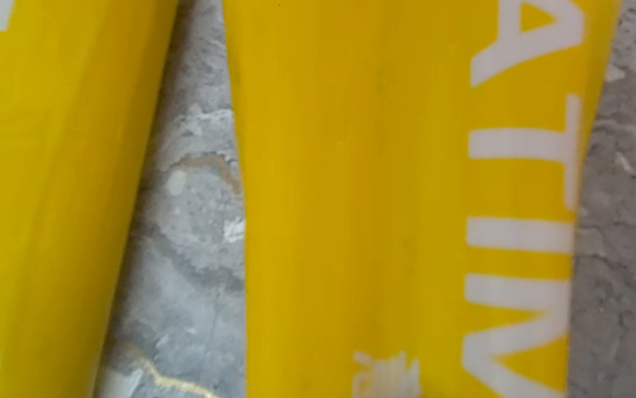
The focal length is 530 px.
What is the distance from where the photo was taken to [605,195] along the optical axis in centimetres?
9.9

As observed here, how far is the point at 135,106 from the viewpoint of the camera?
0.11 meters

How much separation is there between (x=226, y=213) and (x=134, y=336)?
3.2cm

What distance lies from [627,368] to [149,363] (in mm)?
99

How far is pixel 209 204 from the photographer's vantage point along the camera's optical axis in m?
0.12

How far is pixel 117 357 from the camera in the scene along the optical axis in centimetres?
12.5

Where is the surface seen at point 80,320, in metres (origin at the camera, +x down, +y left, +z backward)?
(0.021, 0.044, -0.110)

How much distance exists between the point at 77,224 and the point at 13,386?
1.10 inches

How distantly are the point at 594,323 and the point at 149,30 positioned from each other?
0.10 meters

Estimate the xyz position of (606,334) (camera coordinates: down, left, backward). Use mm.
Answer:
(25, -57, -99)

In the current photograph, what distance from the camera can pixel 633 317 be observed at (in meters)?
0.10

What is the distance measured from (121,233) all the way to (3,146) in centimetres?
2.6

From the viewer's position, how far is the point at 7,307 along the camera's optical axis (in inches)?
4.06

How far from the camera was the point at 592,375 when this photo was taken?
9.9 cm

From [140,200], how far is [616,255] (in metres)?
0.10

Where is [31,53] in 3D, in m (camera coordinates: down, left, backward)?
(-0.025, 0.050, -0.101)

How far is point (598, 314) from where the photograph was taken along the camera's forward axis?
0.325 ft

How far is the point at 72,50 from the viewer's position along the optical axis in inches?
4.02
